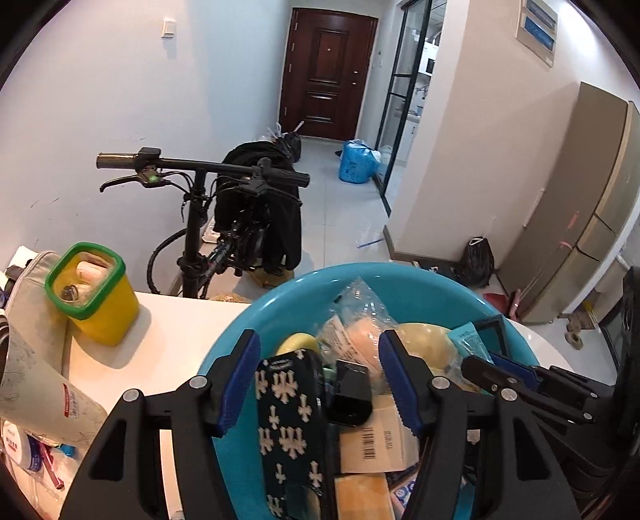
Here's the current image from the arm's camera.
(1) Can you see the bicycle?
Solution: Yep.
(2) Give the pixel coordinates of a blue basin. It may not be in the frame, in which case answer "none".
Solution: [404, 280]
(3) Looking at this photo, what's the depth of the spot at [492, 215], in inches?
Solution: Approximately 51.1 inches.
